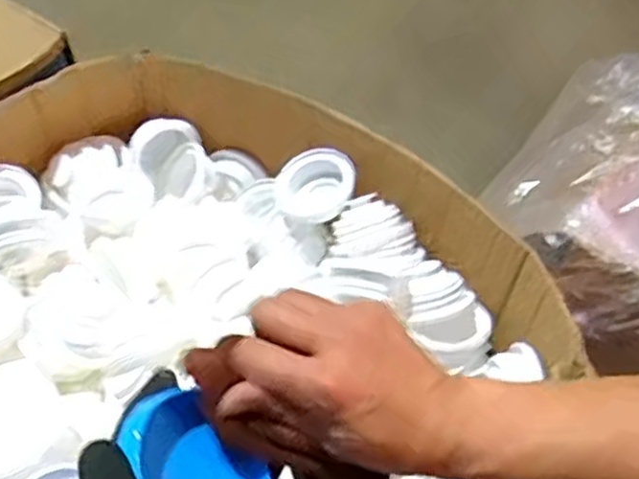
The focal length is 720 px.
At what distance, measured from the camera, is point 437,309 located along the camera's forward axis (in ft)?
1.950

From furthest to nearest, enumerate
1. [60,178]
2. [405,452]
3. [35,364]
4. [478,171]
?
[478,171]
[60,178]
[35,364]
[405,452]

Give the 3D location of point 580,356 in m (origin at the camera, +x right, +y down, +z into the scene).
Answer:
(0.175, 0.079, 0.488)

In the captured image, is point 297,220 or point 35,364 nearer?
point 35,364

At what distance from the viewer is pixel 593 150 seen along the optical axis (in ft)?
2.157

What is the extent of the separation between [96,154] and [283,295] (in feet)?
1.284

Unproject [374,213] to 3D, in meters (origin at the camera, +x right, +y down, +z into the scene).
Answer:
(0.048, -0.023, 0.633)

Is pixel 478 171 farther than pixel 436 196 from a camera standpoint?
Yes

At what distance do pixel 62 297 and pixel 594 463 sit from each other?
42.9cm

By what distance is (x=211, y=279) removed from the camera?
620 mm

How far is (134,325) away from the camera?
0.553m

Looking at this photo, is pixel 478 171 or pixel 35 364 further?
pixel 478 171

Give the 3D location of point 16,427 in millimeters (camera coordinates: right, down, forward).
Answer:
(-228, 142, 534)

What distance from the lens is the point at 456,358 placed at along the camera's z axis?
1.919ft

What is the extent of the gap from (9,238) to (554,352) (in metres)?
0.438

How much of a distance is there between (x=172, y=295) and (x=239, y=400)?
0.300 metres

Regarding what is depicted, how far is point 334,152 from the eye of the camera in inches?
25.69

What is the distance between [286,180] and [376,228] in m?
0.106

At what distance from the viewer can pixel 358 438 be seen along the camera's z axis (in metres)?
0.336

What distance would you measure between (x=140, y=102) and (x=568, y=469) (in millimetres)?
525

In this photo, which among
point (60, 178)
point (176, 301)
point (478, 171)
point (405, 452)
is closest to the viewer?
point (405, 452)

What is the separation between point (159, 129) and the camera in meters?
0.713

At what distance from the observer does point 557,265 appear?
1.956ft
